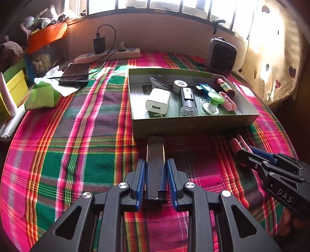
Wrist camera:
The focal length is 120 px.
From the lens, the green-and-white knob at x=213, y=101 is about 7 in away.
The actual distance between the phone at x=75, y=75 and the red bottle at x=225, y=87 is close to 14 in.
